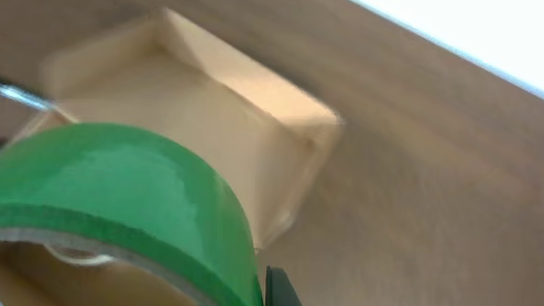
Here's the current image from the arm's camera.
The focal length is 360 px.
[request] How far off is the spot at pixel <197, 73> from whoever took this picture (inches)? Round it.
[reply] ~14 in
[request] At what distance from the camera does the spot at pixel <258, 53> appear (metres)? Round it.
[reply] ~0.41 m
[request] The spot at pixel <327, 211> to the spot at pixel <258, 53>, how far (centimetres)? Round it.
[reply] ~19 cm
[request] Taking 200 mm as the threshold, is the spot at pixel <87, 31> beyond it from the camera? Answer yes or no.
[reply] yes
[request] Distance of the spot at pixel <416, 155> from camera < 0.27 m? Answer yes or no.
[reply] no
